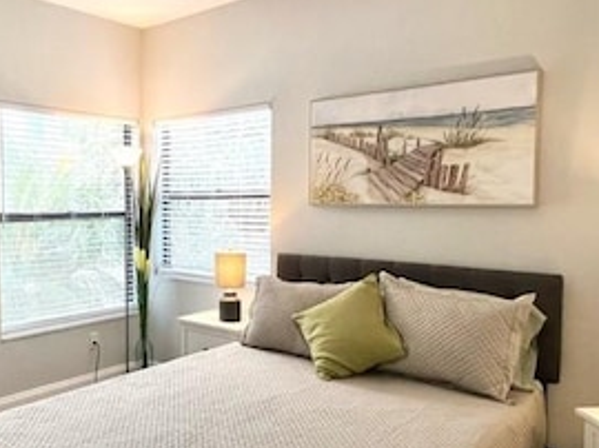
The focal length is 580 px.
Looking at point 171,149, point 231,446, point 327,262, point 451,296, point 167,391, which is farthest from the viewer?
point 171,149

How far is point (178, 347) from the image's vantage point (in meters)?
4.04

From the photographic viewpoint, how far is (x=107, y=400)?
2.07 meters

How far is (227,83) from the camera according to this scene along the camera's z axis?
3699mm

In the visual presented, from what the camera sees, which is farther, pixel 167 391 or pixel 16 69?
pixel 16 69

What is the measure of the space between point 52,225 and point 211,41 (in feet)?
5.25

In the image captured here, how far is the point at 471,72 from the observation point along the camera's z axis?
285cm

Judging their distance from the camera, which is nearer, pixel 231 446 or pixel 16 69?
pixel 231 446

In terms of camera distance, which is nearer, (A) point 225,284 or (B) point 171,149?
(A) point 225,284

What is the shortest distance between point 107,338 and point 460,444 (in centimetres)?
280

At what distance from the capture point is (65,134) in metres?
3.67

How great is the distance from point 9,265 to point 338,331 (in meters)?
2.13

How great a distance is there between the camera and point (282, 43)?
3.47 meters

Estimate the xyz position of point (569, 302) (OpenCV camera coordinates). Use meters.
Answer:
(1.12, 0.34, 2.64)

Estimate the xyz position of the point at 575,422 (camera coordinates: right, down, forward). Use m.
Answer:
(1.16, 0.86, 2.67)

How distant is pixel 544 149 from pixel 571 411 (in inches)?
44.8

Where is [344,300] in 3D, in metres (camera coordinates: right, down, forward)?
(0.18, 0.35, 2.69)

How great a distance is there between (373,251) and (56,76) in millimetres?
2259

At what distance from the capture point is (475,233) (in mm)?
2855

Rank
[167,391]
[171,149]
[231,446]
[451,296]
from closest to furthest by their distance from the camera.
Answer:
[231,446]
[167,391]
[451,296]
[171,149]

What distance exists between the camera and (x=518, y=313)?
247cm

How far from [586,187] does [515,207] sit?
0.29m

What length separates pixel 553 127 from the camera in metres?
2.66
